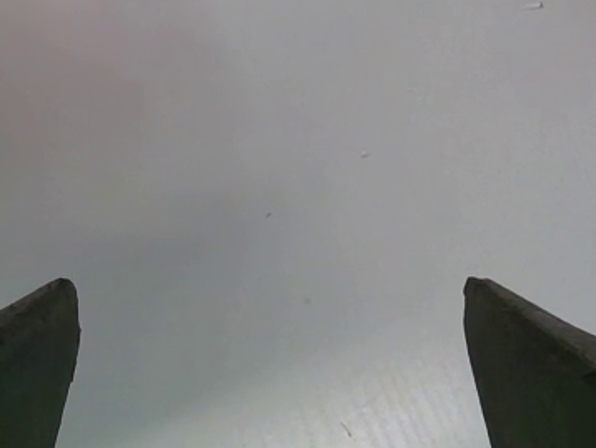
Please report the distance between the lens and the point at (22, 272). Reply in plain English. -> Close to 203 millimetres.
Could you estimate how far the point at (417, 139) is from the camera? Reply in plain English. -> 260 millimetres from the camera.
Could you estimate how far the point at (345, 408) is from the camera? Reply in plain English. -> I'd estimate 231 millimetres.
Looking at this photo, is the point at (35, 240) or the point at (481, 340) farther from where the picture was taken? Reply in plain English. -> The point at (35, 240) is more distant.
Roughly how far is the point at (375, 102) from the point at (417, 139) in the actual scene? Reply in plain English. -> Close to 22 millimetres.
